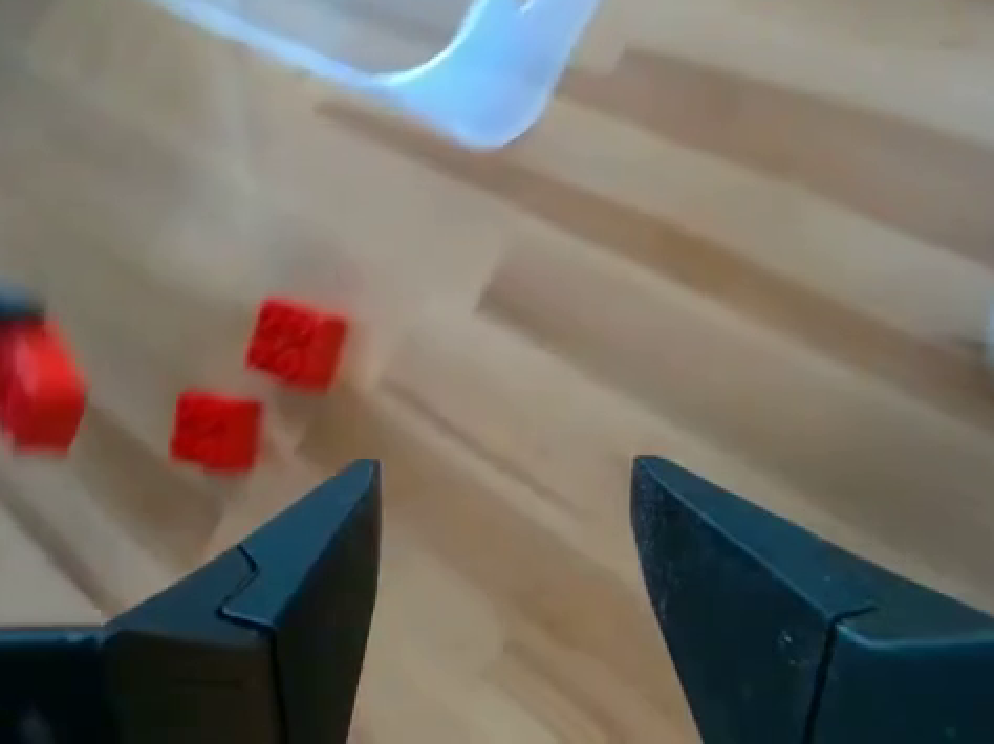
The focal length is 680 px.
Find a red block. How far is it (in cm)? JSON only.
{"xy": [30, 388], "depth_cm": 24.2}
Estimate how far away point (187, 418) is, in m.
0.297
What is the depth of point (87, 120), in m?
0.360
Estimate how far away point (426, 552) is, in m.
0.268
